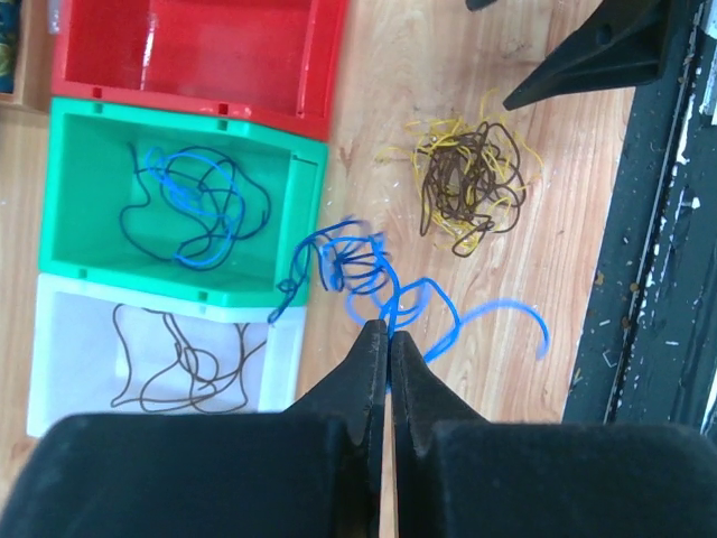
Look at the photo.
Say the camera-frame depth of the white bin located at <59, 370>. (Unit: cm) 36.9 cm
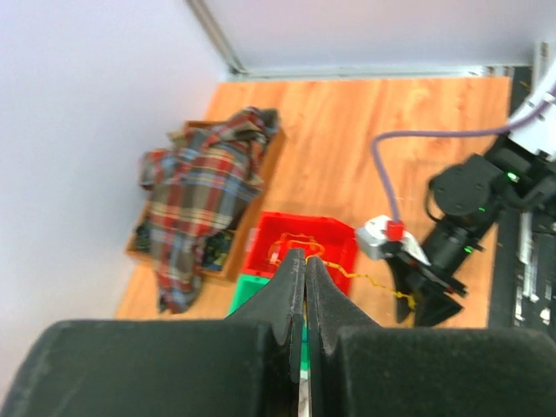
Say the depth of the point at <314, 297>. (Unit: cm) 9.5 cm
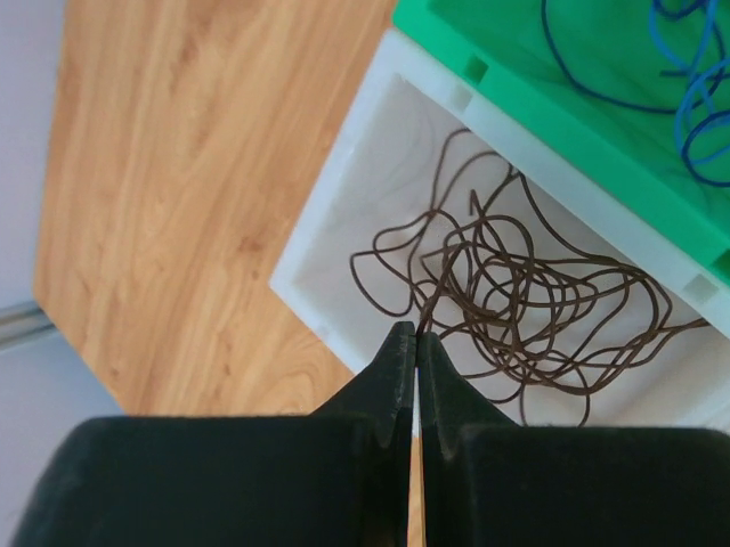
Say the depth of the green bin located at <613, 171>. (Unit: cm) 12.8 cm
